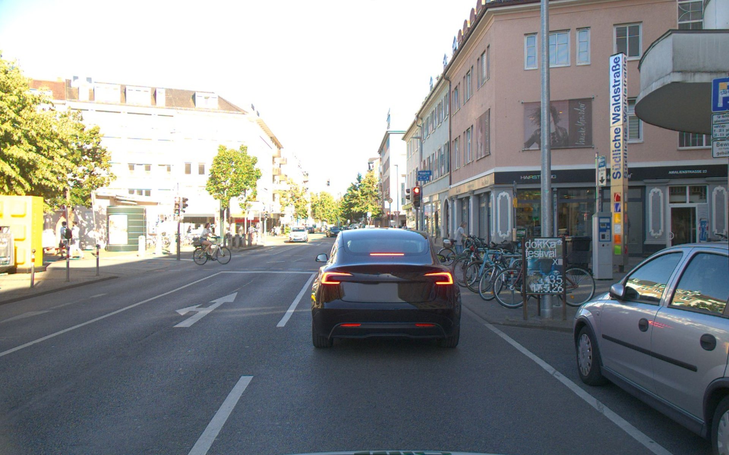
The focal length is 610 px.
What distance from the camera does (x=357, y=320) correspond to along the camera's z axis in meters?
6.91

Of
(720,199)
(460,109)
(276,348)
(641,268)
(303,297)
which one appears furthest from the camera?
(460,109)

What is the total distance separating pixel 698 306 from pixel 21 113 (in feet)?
74.7

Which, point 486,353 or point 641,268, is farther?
point 486,353

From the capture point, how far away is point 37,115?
22116 mm

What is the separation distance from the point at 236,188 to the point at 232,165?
78.5 inches

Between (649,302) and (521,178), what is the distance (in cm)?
2385

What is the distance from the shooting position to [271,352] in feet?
24.1

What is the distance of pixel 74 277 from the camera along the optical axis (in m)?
19.3

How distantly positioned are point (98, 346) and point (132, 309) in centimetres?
374

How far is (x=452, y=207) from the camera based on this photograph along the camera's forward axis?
133 ft

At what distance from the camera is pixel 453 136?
40.1 meters

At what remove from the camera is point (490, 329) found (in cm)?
897

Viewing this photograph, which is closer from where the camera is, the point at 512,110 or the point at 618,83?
the point at 618,83

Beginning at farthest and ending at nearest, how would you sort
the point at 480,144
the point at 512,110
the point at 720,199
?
the point at 480,144, the point at 512,110, the point at 720,199

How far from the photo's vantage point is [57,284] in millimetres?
17227

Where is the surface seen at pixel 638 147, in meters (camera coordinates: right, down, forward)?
(11.66, -3.16, 26.67)

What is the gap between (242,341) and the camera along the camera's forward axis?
8.00 metres

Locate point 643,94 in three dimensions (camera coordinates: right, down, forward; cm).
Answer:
(508, -229, 1139)

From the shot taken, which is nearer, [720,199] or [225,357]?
[225,357]

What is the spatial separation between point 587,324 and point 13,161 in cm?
2018

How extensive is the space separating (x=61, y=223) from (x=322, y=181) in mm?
33095

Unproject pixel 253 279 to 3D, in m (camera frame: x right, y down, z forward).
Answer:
(-3.33, 1.51, 17.38)
